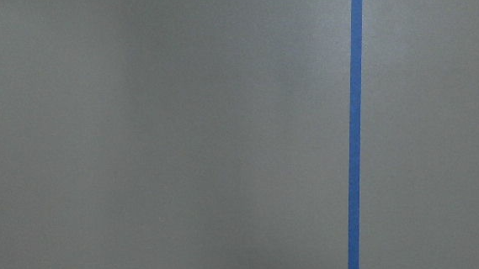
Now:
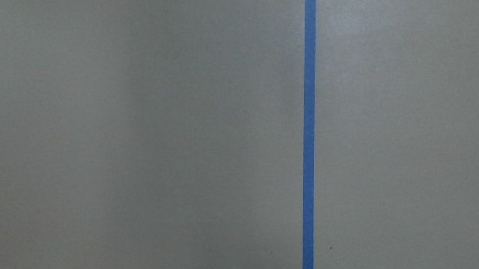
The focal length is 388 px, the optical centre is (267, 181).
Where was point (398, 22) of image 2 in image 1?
[446, 46]
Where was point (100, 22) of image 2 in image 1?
[145, 44]
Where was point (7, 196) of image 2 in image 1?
[51, 218]
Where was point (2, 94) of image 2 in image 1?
[46, 115]
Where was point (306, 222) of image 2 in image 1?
[351, 247]
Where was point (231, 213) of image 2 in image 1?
[276, 237]
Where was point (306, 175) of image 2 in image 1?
[352, 200]
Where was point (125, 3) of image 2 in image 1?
[170, 25]
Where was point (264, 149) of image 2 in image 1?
[310, 173]
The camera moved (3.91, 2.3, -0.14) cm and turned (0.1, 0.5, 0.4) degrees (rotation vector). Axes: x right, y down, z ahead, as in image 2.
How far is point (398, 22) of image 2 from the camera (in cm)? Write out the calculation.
Same point in image 1: (446, 46)
Lens distortion: small
Without the rotation = (446, 46) rotated by (-0.1, -0.5, -0.4) degrees = (441, 46)
Shift in x = 441 − 398 = 43 px
Pixels from centre = 441 − 267 = 174 px
Depth = (focal length × move right − pixels from centre × move ahead) ÷ shift = (388 × 3.91 − 174 × (-0.14)) ÷ 43 = (1517.08 − (-24.36)) ÷ 43 = 1541.44 ÷ 43 = 35.8 cm
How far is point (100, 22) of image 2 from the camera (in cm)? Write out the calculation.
Same point in image 1: (145, 44)
Lens distortion: small
Without the rotation = (145, 44) rotated by (-0.1, -0.5, -0.4) degrees = (140, 45)
Shift in x = 140 − 100 = 40 px
Pixels from centre = 140 − 267 = -127 px
Depth = (focal length × move right − pixels from centre × move ahead) ÷ shift = (388 × 3.91 − (-127) × (-0.14)) ÷ 40 = (1517.08 − 17.78) ÷ 40 = 1499.3 ÷ 40 = 37.5 cm
